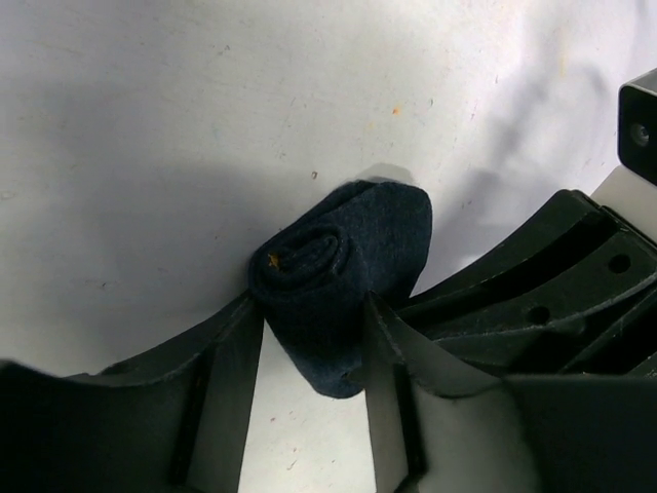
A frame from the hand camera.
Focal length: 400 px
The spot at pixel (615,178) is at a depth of 17.9 centimetres.
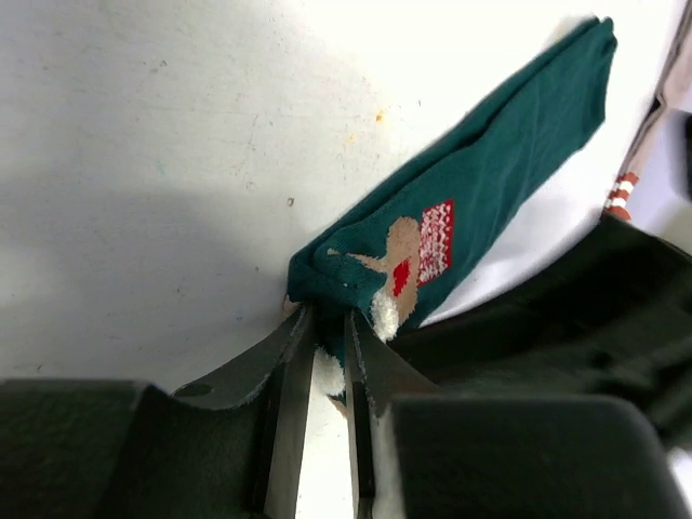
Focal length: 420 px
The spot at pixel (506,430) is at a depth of 3.2 centimetres.
